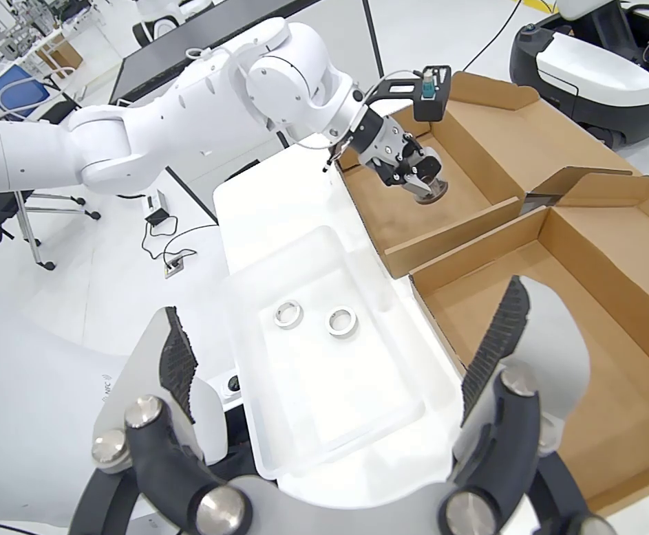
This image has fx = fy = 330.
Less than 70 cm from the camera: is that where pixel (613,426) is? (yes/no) Yes
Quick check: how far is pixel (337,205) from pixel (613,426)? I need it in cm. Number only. 55
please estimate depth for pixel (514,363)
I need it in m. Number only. 0.07
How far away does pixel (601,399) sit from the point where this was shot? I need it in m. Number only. 0.33
